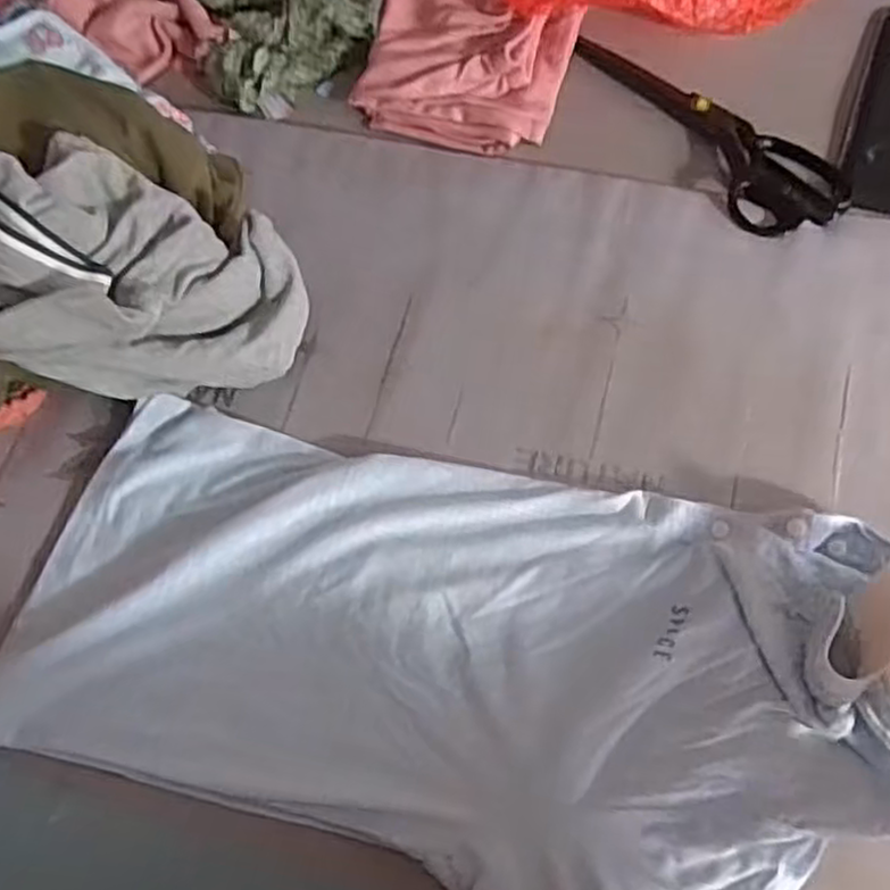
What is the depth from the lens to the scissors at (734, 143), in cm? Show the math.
Opposite edges: (574, 54), (849, 195)
Physical span across the view ≈ 26.0 cm
Apparent span = √((849 - 574)² + (195 - 54)²) = 309 px
Focal length ≈ 820 px
Depth = focal length · physical span / apparent span = 820 · 26.0 / 309 = 69.0 cm
